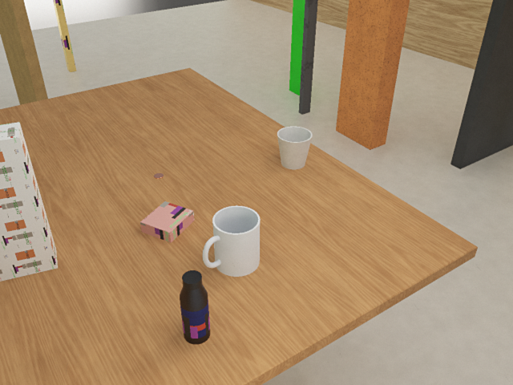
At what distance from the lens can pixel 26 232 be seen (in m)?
0.892

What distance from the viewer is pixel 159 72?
375.1cm

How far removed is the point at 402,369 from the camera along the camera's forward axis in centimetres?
158.9

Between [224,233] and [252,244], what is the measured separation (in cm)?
6.1

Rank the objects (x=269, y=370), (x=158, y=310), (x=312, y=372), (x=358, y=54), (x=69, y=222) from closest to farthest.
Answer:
(x=269, y=370), (x=158, y=310), (x=69, y=222), (x=312, y=372), (x=358, y=54)

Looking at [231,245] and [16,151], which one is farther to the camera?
[231,245]

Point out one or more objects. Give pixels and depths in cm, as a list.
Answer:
- cup [293, 150]: 122.1 cm
- box [167, 221]: 103.5 cm

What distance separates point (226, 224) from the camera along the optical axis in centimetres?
96.9

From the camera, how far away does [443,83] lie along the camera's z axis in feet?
11.831

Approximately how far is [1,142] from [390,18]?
6.692ft

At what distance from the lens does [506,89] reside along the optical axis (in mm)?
2484

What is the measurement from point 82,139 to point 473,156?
203.9 centimetres

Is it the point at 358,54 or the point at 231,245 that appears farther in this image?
the point at 358,54

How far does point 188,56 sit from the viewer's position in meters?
4.053

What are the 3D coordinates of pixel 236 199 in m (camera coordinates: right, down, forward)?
(-0.045, 0.016, 1.152)

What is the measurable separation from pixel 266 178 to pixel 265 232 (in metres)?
0.212

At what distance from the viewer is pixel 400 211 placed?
1116mm

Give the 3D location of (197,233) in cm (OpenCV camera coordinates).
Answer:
(-12.4, 8.5, 104.8)
